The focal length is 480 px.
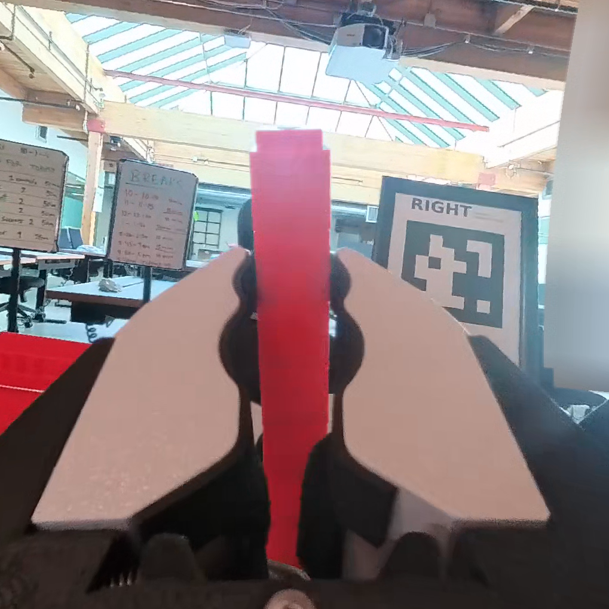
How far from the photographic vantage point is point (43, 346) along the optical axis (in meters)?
0.64

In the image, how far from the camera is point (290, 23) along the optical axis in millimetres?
3988

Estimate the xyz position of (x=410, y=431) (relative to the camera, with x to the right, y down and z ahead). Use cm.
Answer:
(1.6, 1.9, 7.6)

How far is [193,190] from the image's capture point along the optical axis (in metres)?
1.59

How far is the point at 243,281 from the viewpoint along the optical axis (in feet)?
0.37

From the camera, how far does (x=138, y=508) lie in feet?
0.21

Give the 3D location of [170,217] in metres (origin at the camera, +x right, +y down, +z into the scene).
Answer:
(-0.446, -0.290, 1.568)

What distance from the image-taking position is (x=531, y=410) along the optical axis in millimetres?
79

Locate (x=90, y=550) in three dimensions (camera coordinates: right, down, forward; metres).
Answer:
(-0.027, 0.030, 0.060)

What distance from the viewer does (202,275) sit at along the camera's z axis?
112 millimetres

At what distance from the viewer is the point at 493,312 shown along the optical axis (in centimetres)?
70.6

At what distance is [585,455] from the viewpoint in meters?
0.07
